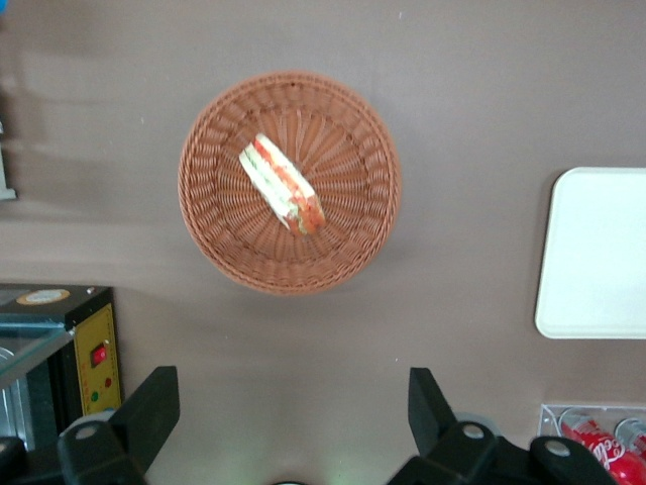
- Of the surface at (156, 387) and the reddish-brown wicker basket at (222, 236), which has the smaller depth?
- The surface at (156, 387)
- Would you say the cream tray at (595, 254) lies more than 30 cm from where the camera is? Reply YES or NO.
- YES
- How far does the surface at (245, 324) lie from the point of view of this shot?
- 61.3 cm
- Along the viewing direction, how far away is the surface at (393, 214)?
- 52.2 cm
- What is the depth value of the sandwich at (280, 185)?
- 46.4 cm
